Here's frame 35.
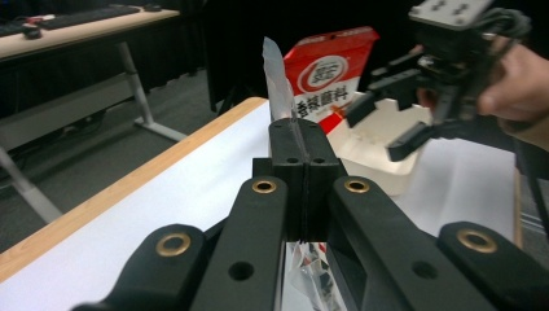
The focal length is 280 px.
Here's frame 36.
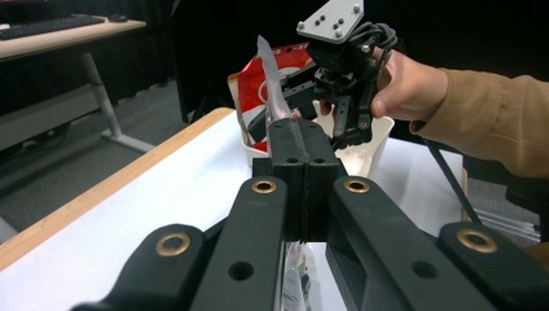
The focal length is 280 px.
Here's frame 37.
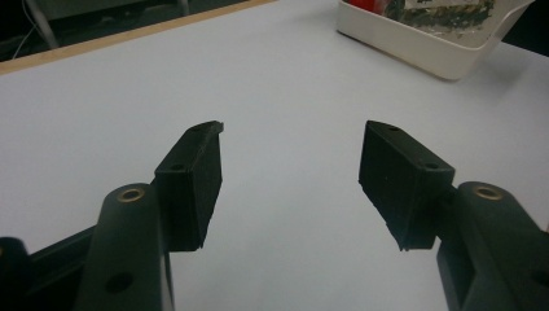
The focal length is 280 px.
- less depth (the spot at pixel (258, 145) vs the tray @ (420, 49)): spot at pixel (258, 145)
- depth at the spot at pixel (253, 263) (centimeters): 19.2
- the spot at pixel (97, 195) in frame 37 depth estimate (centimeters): 22.1
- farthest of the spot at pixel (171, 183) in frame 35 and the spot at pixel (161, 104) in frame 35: spot at pixel (161, 104) in frame 35
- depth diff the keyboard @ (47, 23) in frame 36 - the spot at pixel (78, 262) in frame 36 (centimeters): 92.2
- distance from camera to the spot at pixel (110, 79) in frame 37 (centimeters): 32.9
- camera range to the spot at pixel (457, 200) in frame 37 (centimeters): 7.4
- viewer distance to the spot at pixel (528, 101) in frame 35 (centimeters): 25.8
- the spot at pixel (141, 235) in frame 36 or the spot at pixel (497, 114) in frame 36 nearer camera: spot at pixel (497, 114) in frame 36
